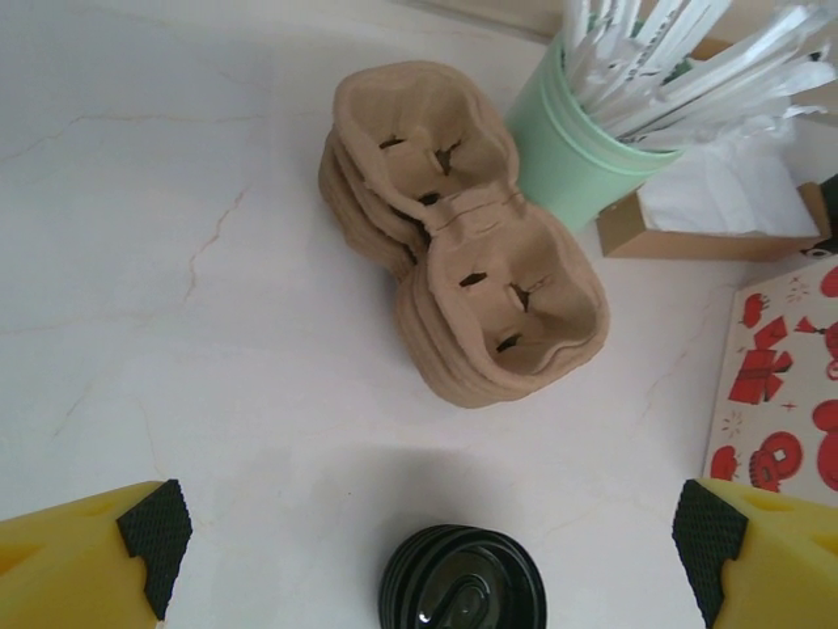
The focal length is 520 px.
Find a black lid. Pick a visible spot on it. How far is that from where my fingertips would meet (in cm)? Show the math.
Where the fingertips would meet: at (428, 505), depth ≈ 9.4 cm
Black lid: at (461, 587), depth ≈ 30.6 cm
Ahead = object depth - fingertip depth = 30.6 - 9.4 = 21.2 cm
Right of the fingertips ≈ 2.3 cm
Down from the fingertips ≈ 12.9 cm
Straight-line distance = sqrt(ahead^2 + right^2 + down^2) = sqrt(21.2^2 + 2.3^2 + 12.9^2) = 24.9 cm
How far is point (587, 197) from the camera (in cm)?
34.1
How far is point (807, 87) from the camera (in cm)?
27.5
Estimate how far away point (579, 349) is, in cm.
29.1
